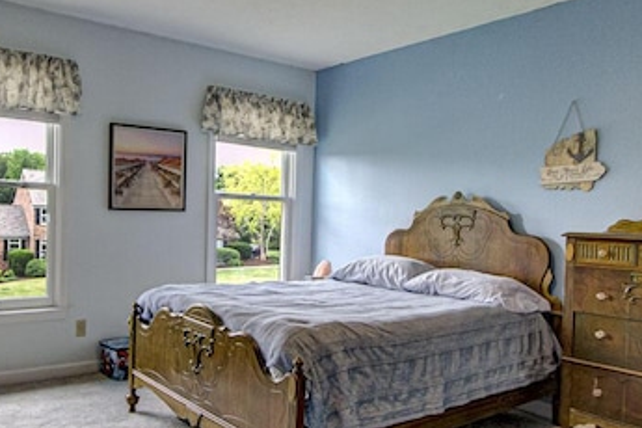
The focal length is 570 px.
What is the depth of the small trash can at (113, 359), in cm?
394.3
